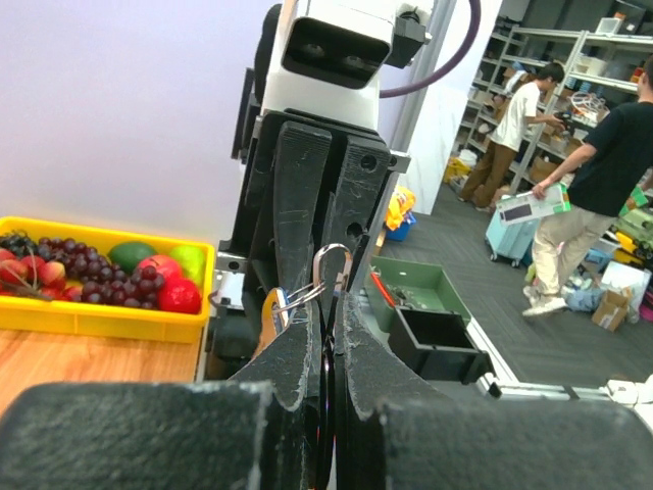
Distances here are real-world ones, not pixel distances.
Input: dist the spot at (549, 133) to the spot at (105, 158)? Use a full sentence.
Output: As the crow flies, the spot at (549, 133) to the spot at (105, 158) is 473.4 cm.
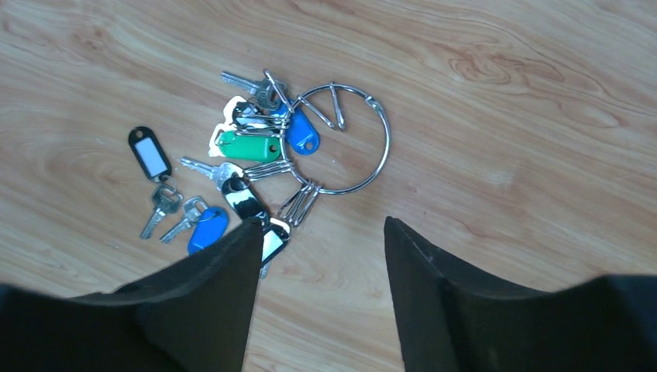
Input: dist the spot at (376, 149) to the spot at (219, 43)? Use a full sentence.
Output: As the crow flies, the spot at (376, 149) to the spot at (219, 43) is 14.5 cm.
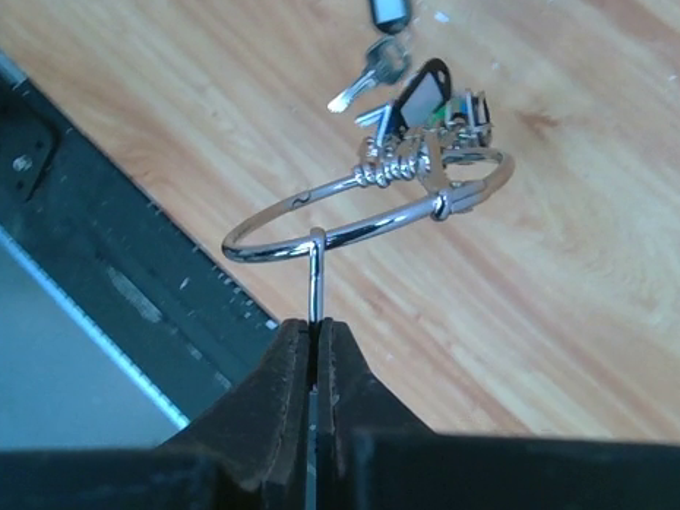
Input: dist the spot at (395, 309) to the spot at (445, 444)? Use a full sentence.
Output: As the crow flies, the spot at (395, 309) to the spot at (445, 444) is 35.6 cm.
